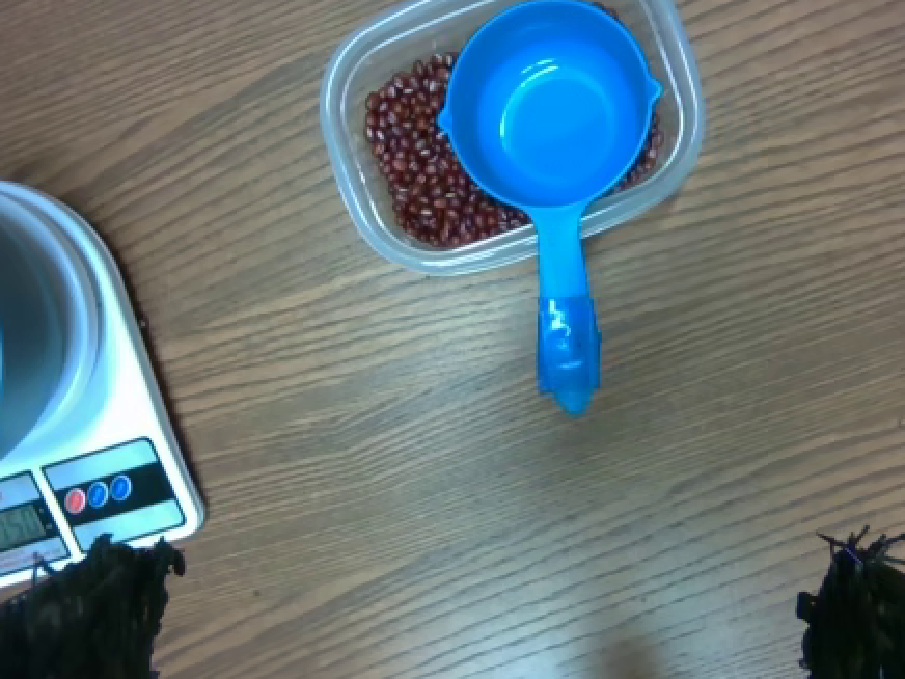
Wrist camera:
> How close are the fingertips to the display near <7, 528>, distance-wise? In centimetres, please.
It measures 40.6 centimetres.
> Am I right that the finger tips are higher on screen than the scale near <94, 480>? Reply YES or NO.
NO.
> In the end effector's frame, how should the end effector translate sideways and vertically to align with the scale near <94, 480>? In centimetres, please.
The gripper should go 22.5 centimetres left and 15.7 centimetres down.
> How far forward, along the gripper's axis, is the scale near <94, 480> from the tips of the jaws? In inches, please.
Something like 9.1 inches.
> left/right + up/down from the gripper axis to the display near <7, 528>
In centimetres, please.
Move 28.1 centimetres left and 18.7 centimetres down.
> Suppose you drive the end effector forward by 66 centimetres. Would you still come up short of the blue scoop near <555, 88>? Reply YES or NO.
NO
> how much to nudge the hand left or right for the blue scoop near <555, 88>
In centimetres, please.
From here, 2.6 centimetres right.
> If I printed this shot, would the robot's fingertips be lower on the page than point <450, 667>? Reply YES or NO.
NO.
